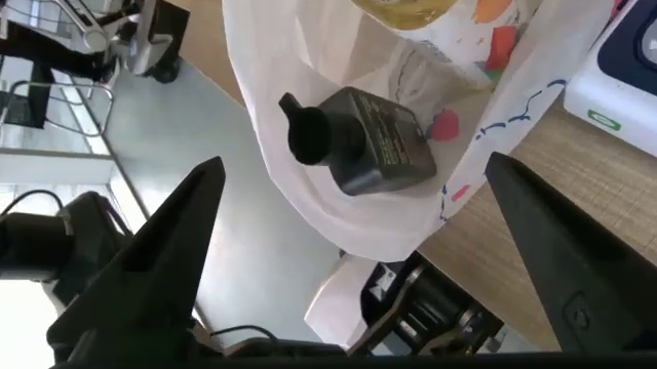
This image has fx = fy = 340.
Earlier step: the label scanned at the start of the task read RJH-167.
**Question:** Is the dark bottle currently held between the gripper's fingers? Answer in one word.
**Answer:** No

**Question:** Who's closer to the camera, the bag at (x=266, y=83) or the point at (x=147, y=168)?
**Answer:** bag at (x=266, y=83)

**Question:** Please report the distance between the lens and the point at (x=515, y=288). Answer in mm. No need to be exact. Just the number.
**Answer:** 229

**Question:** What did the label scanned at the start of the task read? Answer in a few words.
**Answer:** It read RJH-167.

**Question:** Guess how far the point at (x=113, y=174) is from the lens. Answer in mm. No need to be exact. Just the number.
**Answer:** 2553

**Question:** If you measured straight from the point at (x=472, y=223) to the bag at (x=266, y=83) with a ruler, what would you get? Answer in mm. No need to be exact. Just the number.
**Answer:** 177

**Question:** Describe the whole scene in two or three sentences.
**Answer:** A small dark bottle with an open-looking round top rests on a white bag with colourful markings, at the edge of a wood-patterned table. Two dark gripper fingers reach in from the bottom of the view, and a white device sits on the table to the right. Beyond the table are a grey floor, some black and silver equipment and bright windows.

